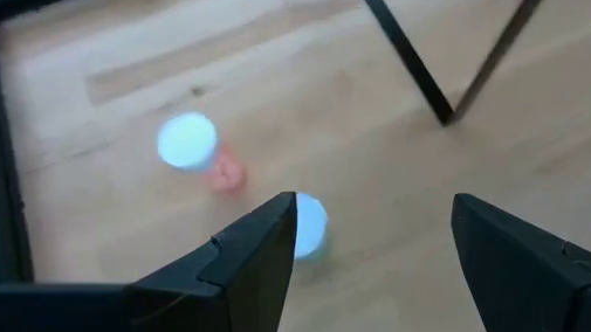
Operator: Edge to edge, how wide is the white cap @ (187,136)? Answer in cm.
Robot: Close to 2.7 centimetres.
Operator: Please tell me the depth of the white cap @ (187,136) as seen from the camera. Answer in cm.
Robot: 16.8 centimetres or so.
